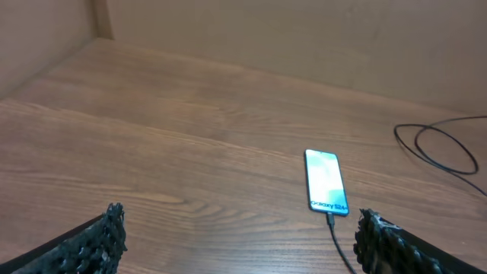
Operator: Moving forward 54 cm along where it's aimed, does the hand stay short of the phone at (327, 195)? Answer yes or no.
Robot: No
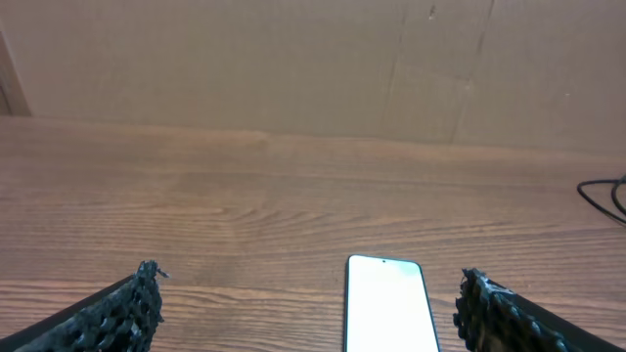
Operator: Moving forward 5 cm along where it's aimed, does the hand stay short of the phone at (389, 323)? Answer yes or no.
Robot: Yes
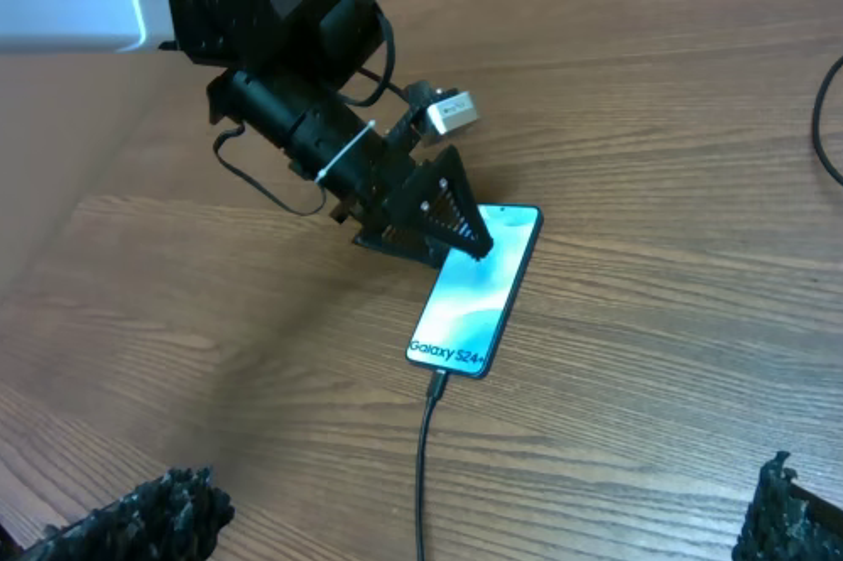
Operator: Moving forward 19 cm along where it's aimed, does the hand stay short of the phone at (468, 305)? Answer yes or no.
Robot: Yes
